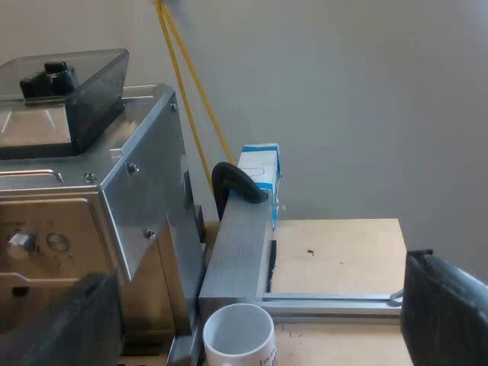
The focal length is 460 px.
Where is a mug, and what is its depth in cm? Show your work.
Position in the image: (238, 335)
Edges: (203, 334), (274, 334)
Apparent size = 274 - 203 = 71 px
Physical size ≈ 8.1 cm
Distance from the camera = focal length · physical size / apparent size = 460 · 8.1 / 71 = 52.5 cm
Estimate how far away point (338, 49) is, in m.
1.074
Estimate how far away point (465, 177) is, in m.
1.184
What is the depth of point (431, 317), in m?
0.093
